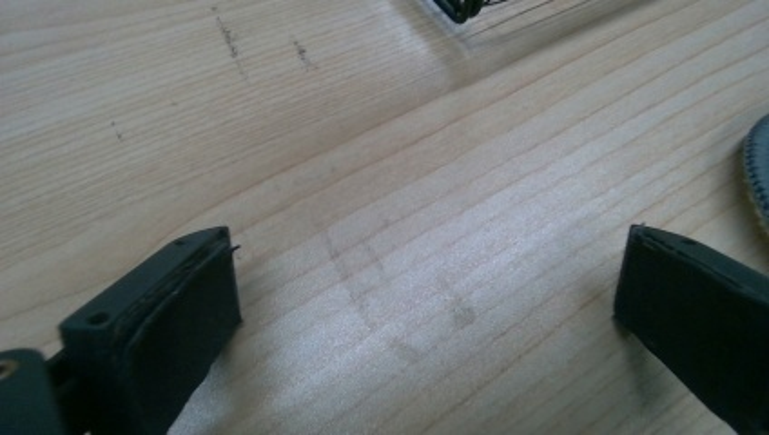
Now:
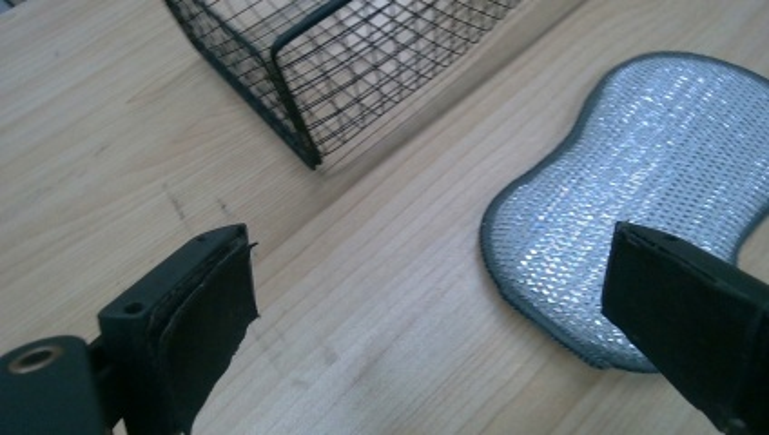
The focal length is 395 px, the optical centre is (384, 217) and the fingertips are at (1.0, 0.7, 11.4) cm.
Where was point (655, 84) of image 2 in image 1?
out of view
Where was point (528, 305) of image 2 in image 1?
out of view
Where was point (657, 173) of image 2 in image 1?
out of view
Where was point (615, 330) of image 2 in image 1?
out of view
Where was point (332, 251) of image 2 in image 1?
[475, 147]
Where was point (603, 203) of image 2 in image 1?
out of view
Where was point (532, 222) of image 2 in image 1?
out of view
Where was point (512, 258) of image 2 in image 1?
out of view
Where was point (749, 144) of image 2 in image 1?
out of view
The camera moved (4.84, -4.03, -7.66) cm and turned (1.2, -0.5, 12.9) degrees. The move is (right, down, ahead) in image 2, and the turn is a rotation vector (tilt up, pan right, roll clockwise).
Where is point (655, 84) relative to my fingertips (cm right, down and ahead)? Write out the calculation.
Match in image 1: out of view, so can't triangulate
Depth ≈ 19.6 cm
Right of the camera ≈ 13.6 cm
Down from the camera ≈ -6.7 cm
From the fingertips = (right, down, depth) − fingertips = (13.6, -6.7, 19.6) − (1.0, 0.7, 11.4) = (12.6, -7.4, 8.2) cm
Between the fingers? no
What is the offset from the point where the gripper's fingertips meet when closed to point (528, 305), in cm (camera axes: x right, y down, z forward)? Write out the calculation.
Match in image 1: out of view, so can't triangulate
Depth ≈ 16.0 cm
Right of the camera = (x − centre x) × depth / focal length = (528 − 384) × 16.0 / 395 = 5.8 cm
Down from the camera = (y − centre y) × depth / focal length = (305 − 217) × 16.0 / 395 = 3.6 cm
From the fingertips = (right, down, depth) − fingertips = (5.8, 3.6, 16.0) − (1.0, 0.7, 11.4) = (4.8, 2.9, 4.6) cm
Between the fingers? no
